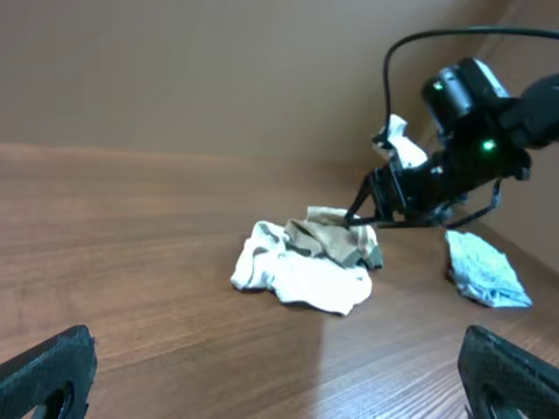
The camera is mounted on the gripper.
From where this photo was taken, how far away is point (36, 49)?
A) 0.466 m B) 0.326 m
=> A
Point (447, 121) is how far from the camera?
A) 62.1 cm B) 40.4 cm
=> B
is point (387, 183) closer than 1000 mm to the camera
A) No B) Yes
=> B
